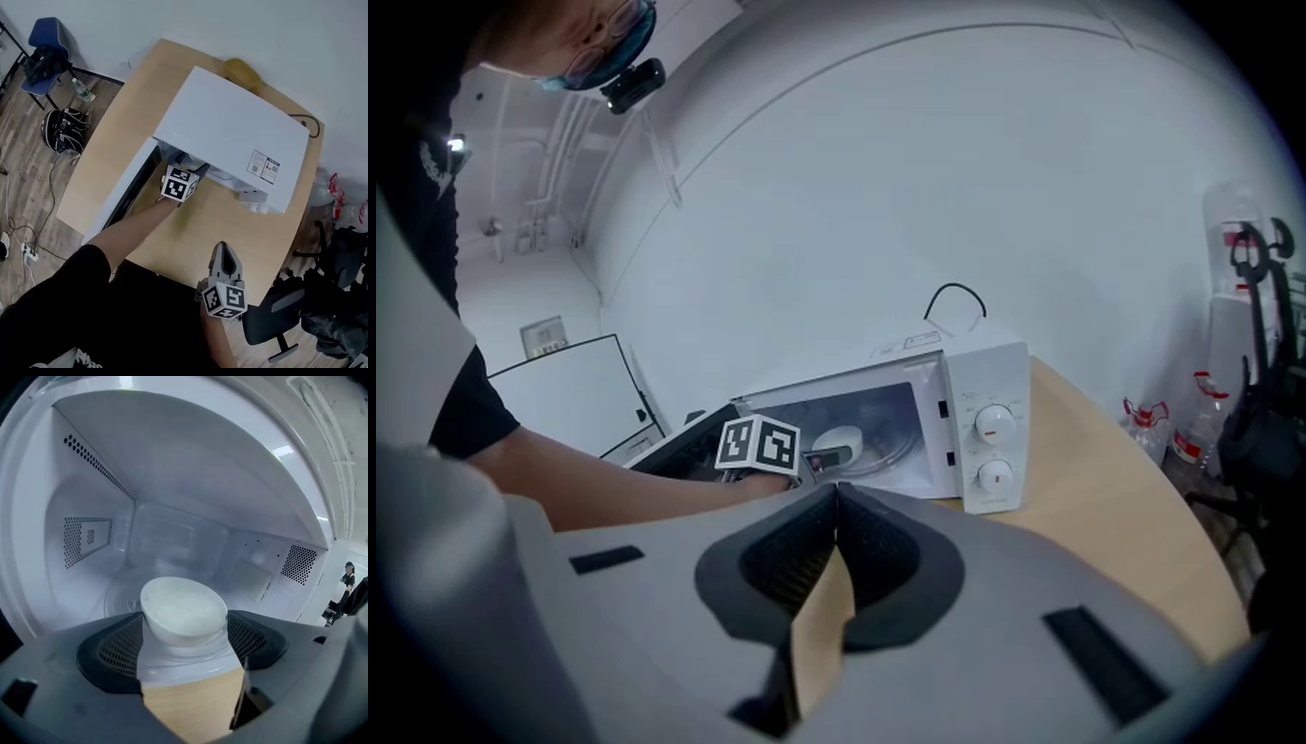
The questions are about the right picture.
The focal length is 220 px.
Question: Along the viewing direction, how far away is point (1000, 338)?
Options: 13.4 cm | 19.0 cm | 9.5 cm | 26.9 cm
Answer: 19.0 cm

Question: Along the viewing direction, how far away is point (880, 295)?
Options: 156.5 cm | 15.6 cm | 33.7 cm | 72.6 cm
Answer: 72.6 cm

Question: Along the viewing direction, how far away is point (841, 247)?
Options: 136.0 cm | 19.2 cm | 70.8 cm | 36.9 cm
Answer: 70.8 cm

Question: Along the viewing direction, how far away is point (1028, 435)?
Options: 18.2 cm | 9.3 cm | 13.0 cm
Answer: 18.2 cm

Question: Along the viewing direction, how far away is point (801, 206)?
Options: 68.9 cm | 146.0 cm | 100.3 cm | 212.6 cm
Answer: 68.9 cm

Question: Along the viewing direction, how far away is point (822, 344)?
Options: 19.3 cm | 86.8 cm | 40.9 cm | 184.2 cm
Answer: 86.8 cm

